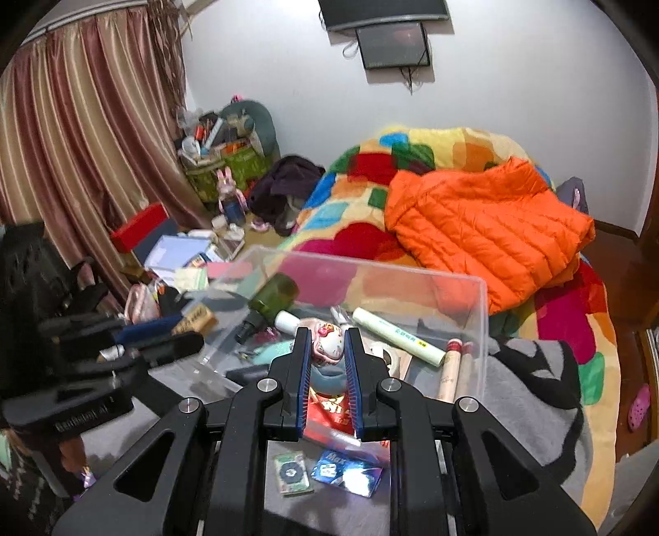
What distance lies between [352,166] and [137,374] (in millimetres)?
792

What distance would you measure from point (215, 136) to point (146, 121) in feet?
1.912

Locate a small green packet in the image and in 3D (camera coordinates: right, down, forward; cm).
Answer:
[293, 472], at (-2.4, 15.2, 14.9)

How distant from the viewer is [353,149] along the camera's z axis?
0.797m

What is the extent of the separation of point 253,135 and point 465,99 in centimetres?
145.5

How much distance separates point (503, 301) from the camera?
13.01 inches

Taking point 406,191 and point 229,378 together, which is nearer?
point 229,378

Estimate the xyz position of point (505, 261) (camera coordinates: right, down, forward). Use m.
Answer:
(0.305, -0.020, 0.348)

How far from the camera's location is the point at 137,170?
1320 millimetres

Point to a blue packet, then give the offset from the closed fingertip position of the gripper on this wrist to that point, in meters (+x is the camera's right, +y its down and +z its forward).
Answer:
[346,472], offset (0.016, 0.112, 0.018)

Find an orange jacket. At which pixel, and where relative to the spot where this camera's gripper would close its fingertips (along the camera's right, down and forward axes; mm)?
(482,231), offset (289, -113, 269)

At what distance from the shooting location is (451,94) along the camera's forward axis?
1101 millimetres

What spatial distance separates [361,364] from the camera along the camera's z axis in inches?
3.67

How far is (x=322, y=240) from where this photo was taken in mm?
539

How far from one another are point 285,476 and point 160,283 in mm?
810

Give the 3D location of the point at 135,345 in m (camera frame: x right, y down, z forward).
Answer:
(-0.116, 0.044, 0.121)

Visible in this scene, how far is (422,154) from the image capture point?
0.707m

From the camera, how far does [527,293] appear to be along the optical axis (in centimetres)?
31.8

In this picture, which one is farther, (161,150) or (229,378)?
(161,150)

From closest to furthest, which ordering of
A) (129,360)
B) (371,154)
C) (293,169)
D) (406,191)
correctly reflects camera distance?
1. (129,360)
2. (406,191)
3. (371,154)
4. (293,169)
